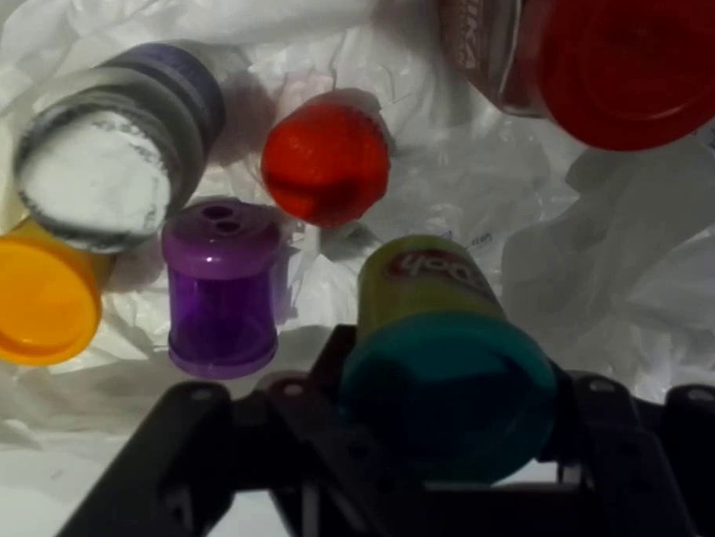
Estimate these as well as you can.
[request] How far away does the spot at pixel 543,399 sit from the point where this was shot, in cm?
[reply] It's roughly 13.0 centimetres from the lens.
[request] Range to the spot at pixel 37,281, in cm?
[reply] Roughly 19.1 centimetres from the viewpoint.
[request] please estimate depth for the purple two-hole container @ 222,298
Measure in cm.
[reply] The purple two-hole container @ 222,298 sits about 21.3 centimetres away.
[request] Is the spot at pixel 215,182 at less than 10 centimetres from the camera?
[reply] no
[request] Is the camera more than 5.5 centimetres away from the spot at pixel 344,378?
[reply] yes
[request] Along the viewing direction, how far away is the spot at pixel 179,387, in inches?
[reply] Roughly 4.7 inches from the viewpoint.
